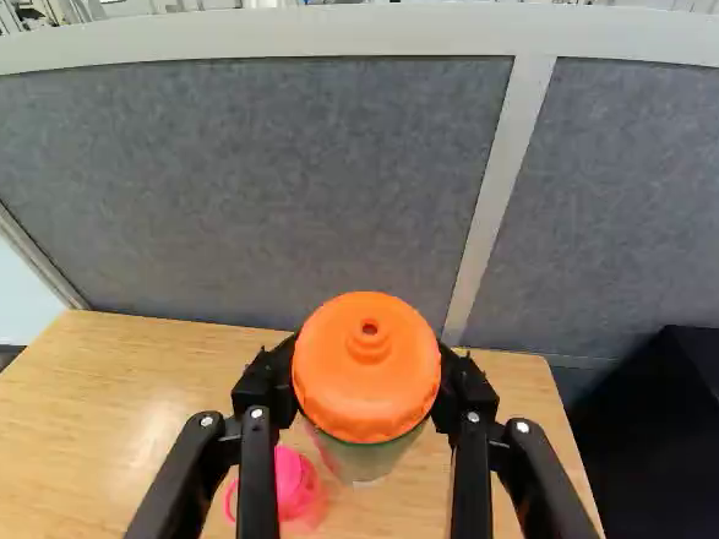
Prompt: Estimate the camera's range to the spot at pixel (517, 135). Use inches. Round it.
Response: Roughly 14 in.

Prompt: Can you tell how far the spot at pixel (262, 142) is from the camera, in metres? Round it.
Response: Around 0.40 m.

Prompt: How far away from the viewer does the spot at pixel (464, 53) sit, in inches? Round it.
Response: 12 in, roughly.

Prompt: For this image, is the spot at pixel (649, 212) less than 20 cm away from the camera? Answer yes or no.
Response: no

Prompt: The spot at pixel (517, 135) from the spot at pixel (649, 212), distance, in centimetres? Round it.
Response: ~22 cm

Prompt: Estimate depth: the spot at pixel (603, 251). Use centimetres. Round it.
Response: It's roughly 43 cm from the lens.

